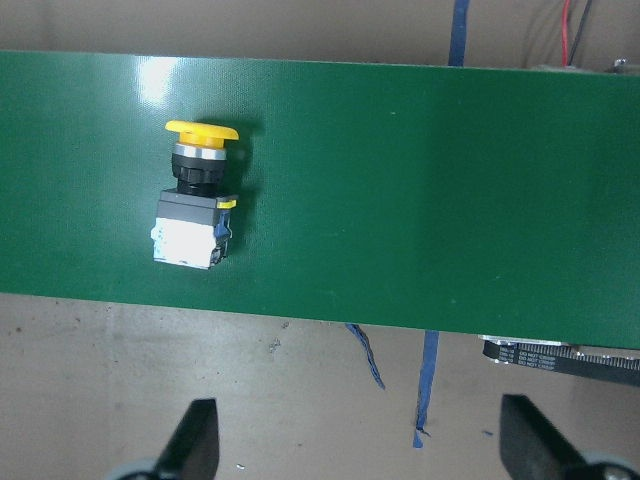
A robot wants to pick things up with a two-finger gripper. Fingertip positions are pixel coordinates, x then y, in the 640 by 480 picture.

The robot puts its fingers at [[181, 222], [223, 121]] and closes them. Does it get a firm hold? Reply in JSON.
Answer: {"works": false, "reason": "finger_hits_object"}

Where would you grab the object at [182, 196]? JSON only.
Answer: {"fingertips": [[157, 189], [252, 199]]}

